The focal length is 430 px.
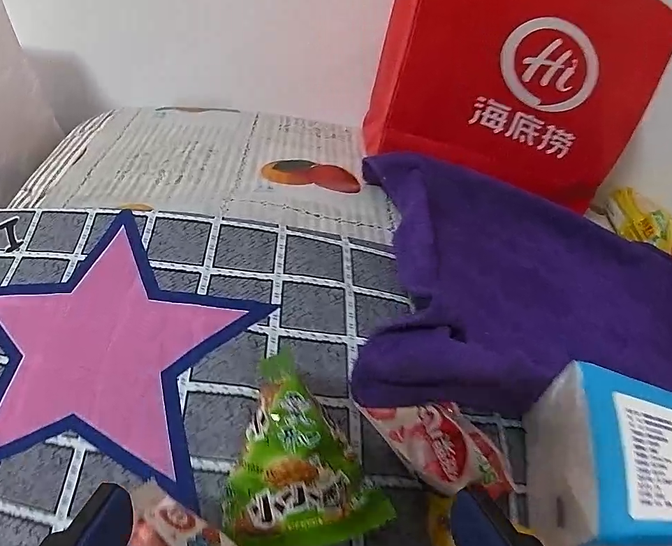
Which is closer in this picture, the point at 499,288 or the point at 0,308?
the point at 0,308

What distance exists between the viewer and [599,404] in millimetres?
167

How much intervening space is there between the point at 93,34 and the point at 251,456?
44.8 cm

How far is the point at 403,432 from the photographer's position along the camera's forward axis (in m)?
0.175

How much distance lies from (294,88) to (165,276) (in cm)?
27.8

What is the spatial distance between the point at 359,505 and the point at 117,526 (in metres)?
0.103

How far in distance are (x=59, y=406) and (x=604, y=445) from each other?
0.832 ft

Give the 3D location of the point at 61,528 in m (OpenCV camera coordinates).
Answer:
(-0.111, 0.098, 0.124)

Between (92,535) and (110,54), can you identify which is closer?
(92,535)

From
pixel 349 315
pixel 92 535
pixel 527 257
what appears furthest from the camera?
pixel 527 257

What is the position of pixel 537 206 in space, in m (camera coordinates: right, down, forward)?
(0.181, -0.068, 0.358)

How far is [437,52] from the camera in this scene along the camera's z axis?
294mm

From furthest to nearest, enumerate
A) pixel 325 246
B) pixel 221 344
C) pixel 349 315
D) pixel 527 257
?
1. pixel 527 257
2. pixel 325 246
3. pixel 349 315
4. pixel 221 344

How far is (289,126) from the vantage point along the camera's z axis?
1.390ft

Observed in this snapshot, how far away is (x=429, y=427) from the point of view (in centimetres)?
18.0

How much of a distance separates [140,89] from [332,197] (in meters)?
0.260

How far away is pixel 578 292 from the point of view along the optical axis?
32.5cm

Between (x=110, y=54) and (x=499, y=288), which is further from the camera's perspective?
(x=110, y=54)

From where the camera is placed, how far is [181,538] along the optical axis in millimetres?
117

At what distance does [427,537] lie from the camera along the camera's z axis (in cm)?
16.2

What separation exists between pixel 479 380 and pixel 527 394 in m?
0.035

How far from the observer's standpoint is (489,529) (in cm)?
8.0

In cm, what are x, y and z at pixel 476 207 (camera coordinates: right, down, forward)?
(12.0, -6.0, 35.3)
